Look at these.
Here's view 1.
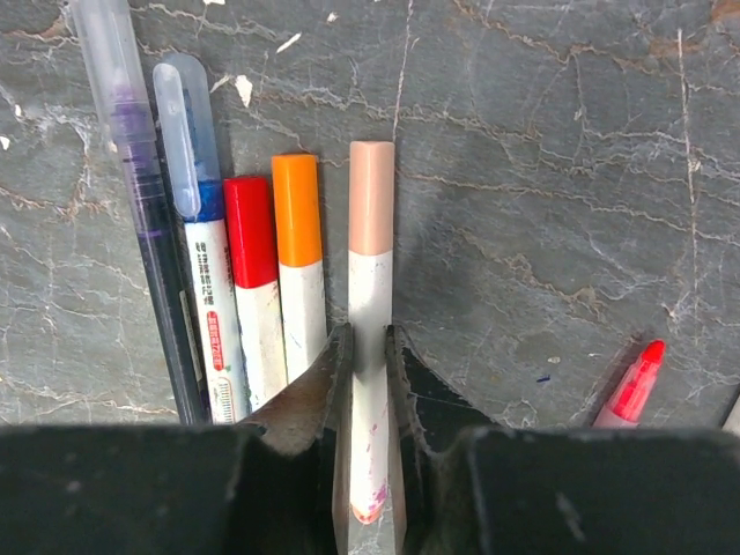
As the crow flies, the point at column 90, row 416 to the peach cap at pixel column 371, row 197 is 123 millimetres.
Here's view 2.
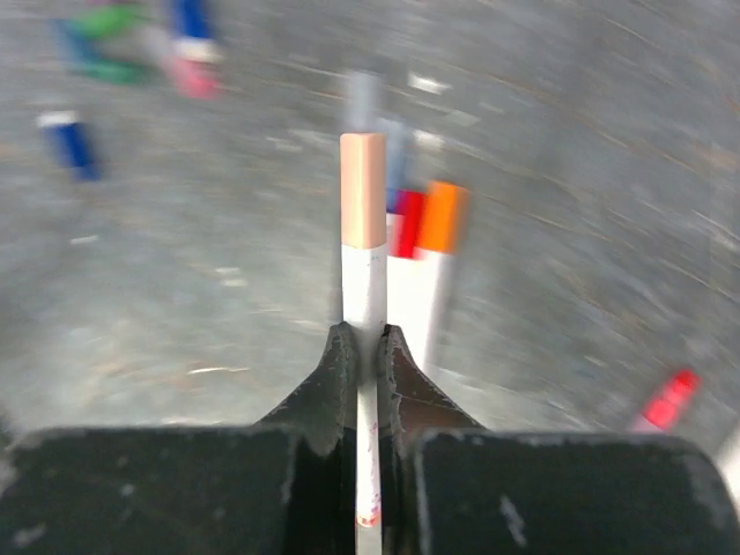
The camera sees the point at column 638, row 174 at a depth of 197 millimetres.
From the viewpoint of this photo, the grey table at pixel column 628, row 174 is 198 millimetres away.
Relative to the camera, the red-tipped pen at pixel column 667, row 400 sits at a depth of 205 millimetres.
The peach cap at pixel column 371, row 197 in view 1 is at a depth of 135 millimetres.
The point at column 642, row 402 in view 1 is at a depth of 155 millimetres.
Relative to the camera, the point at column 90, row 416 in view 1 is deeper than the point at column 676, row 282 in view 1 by 22 millimetres.
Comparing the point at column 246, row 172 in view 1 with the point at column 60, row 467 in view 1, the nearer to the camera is the point at column 60, row 467 in view 1.
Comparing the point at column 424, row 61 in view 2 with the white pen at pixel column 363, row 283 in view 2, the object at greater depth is the point at column 424, row 61 in view 2.
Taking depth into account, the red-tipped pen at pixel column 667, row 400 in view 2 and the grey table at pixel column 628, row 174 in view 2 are 95 millimetres apart.
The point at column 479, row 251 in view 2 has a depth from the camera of 223 millimetres.
